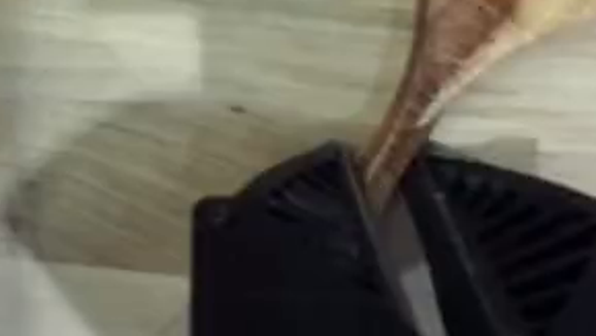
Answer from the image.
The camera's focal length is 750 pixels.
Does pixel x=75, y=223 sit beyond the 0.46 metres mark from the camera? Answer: no
